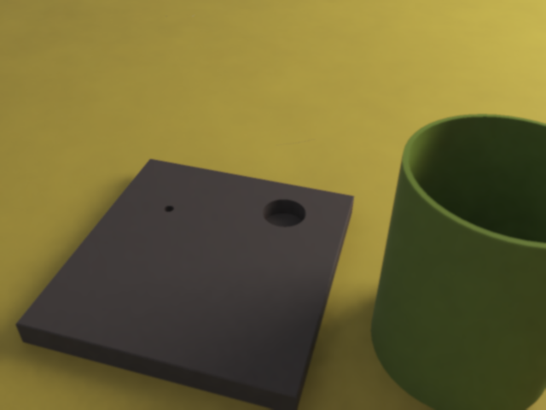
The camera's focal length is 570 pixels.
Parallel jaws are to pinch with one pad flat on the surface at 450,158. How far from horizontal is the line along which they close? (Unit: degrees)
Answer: 0 deg
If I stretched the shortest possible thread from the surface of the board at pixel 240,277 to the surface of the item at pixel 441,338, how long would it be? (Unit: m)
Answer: 0.02 m
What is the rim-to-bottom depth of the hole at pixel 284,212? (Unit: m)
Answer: 0.01 m
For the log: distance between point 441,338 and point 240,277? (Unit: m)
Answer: 0.09 m
